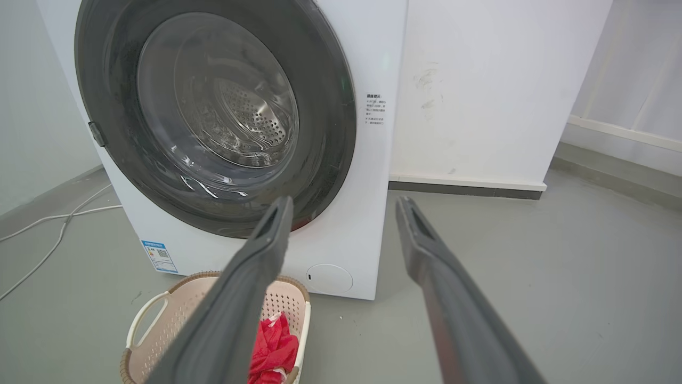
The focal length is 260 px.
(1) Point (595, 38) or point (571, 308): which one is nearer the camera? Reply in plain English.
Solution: Point (571, 308).
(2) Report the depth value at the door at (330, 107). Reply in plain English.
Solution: Its depth is about 384 mm.
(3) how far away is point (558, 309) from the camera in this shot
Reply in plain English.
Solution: I'd say 654 mm.
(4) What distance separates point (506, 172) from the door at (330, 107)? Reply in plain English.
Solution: The distance is about 948 mm.
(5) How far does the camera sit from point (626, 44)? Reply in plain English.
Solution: The camera is 1061 mm from point (626, 44).
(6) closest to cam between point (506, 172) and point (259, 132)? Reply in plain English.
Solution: I'd say point (259, 132).
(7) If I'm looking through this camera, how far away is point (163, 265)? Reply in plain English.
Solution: 710 mm, roughly.
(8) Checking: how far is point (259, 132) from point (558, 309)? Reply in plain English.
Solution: Looks like 848 mm.
